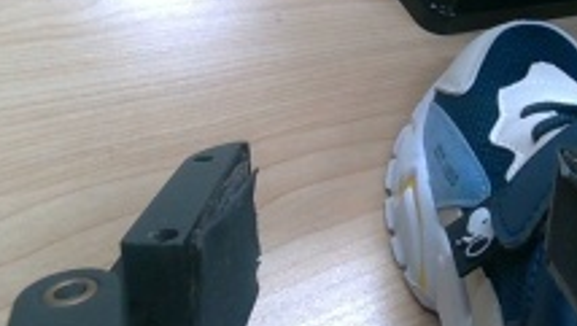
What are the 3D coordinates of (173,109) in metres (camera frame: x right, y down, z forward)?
(-0.043, -0.020, 0.235)

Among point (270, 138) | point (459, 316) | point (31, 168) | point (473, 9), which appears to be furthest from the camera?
point (473, 9)

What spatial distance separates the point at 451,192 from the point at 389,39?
4.95 inches

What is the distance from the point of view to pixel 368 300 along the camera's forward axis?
0.635 feet

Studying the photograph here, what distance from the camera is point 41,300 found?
2.89 inches

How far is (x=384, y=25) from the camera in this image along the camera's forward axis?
289 mm

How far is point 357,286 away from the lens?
196mm

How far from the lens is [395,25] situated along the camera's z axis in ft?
0.953

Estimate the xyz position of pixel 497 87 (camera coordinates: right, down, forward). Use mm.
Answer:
(74, -27, 202)

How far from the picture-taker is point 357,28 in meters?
0.285

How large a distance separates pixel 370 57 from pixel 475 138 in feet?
0.322

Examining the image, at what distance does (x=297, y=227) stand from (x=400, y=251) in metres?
0.037

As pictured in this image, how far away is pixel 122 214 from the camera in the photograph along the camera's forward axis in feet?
0.664

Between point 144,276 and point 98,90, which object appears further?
point 98,90

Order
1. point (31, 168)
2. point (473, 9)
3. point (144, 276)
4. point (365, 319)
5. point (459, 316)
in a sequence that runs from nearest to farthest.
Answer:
point (144, 276) < point (459, 316) < point (365, 319) < point (31, 168) < point (473, 9)

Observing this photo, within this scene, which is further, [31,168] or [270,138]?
[270,138]

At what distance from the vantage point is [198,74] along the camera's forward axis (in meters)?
0.249

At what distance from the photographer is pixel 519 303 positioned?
4.89 inches

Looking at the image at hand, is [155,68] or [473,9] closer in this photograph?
[155,68]

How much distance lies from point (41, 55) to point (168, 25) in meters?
0.052

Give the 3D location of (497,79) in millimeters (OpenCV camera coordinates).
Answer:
(75, -30, 205)

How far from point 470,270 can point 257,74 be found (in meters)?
0.136

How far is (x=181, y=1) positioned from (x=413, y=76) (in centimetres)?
11.0
